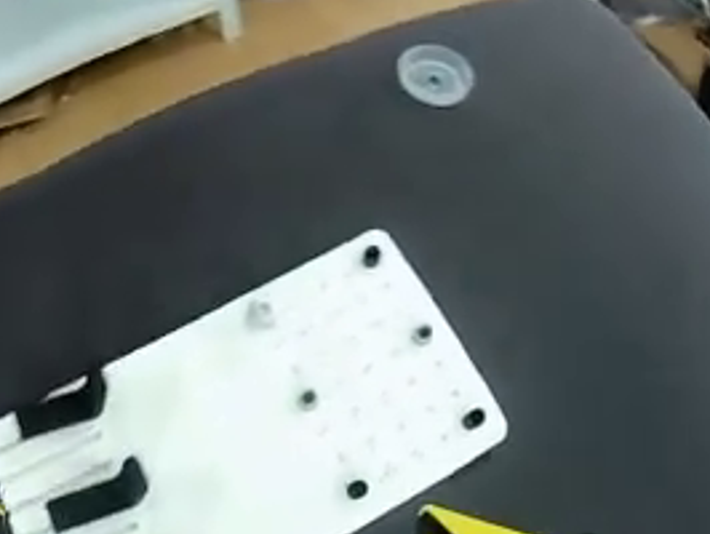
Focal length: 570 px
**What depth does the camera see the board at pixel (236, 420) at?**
approx. 31.5 cm

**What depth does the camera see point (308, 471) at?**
approx. 30.6 cm

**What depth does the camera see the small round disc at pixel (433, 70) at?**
approx. 46.1 cm

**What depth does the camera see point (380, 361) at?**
approx. 33.8 cm

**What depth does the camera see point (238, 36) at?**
approx. 150.9 cm

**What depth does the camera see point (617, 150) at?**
approx. 44.1 cm

